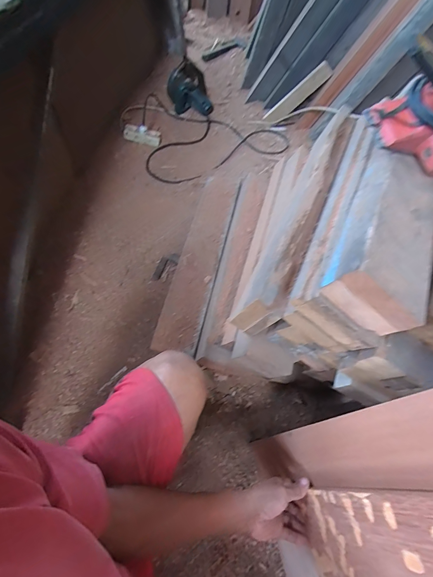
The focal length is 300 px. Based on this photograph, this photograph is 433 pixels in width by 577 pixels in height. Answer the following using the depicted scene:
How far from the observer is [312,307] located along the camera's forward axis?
434 mm

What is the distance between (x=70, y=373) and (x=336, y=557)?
73.0 centimetres

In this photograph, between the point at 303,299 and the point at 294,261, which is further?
the point at 294,261

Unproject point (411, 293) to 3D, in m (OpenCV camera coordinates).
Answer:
(0.240, 0.006, 0.368)

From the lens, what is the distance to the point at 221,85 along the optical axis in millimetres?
1758

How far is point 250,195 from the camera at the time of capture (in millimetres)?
997

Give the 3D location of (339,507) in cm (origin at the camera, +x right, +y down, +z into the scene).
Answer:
(18.4, 32.7, 44.9)

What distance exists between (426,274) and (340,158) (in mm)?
457

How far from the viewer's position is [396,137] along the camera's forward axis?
0.47 metres

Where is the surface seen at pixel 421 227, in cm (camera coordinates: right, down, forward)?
(30.9, -9.2, 45.0)

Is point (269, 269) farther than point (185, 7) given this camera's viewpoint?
No

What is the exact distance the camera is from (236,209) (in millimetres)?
1010

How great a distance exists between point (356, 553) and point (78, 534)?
38.5cm

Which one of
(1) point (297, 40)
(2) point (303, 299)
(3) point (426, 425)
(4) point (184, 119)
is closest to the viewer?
(3) point (426, 425)

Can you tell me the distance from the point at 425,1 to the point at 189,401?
144.2 centimetres

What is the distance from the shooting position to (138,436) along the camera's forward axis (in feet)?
1.38

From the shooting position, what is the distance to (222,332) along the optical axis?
2.467 ft

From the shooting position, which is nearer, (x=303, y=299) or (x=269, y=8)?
(x=303, y=299)

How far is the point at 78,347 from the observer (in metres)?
0.89

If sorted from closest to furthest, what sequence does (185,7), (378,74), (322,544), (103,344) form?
(322,544), (103,344), (378,74), (185,7)

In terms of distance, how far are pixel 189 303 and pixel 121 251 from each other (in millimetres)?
405

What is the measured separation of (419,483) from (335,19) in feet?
5.26

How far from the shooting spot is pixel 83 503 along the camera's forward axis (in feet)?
1.02
